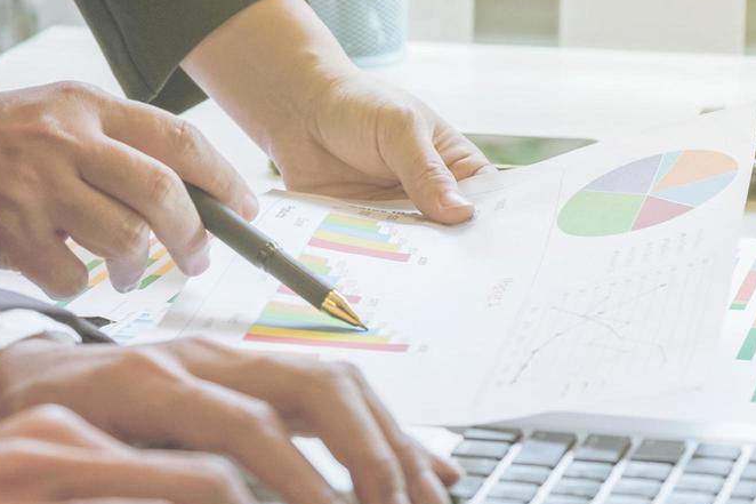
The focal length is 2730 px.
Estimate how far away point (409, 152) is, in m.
1.057
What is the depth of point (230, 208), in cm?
99.1
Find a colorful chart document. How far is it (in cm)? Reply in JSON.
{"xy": [513, 281], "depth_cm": 93.8}
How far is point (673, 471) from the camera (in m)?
0.806
